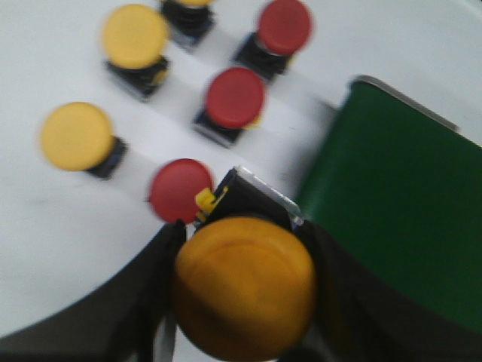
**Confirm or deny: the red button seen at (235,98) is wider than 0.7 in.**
yes

